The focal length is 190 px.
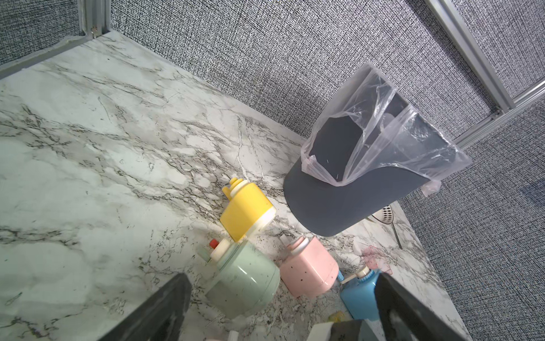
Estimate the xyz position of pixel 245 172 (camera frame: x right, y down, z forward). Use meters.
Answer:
(-0.071, -0.002, 0.410)

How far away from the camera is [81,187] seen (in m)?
0.23

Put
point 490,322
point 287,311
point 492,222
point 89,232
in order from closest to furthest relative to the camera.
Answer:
point 89,232 → point 287,311 → point 490,322 → point 492,222

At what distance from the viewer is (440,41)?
535mm

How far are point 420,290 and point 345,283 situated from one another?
30.2 cm

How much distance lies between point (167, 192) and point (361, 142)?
0.975 feet

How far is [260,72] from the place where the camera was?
1.855 feet

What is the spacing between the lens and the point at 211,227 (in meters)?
0.30

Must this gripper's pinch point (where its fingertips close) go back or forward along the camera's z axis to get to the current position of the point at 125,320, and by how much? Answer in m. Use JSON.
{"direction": "back", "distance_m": 0.034}

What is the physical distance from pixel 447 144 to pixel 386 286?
0.24 metres

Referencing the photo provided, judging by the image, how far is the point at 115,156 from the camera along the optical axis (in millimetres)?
276

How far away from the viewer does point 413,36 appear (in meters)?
0.52

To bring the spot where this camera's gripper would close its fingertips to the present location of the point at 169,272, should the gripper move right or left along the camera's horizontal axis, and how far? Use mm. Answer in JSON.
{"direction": "left", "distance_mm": 134}

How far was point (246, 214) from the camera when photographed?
0.890 feet

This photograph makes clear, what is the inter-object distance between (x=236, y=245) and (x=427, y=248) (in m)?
0.84

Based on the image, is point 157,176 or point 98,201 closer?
point 98,201

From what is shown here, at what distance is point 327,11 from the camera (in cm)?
48.1

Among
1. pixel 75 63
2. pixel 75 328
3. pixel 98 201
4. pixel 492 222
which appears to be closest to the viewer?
pixel 75 328

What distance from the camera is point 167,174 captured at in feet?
1.00

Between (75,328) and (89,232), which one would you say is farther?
(89,232)

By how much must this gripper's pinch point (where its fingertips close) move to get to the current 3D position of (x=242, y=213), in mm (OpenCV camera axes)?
(-52, 4, 180)

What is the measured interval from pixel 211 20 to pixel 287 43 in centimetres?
20.1

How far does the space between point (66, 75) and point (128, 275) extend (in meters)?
0.32

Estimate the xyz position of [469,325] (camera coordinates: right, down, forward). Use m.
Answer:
(0.589, 0.437, 0.583)

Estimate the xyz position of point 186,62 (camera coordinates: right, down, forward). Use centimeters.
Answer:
(-25.6, -29.0, 52.8)

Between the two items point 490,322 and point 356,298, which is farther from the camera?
point 490,322

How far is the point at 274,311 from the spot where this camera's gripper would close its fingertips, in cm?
22.8
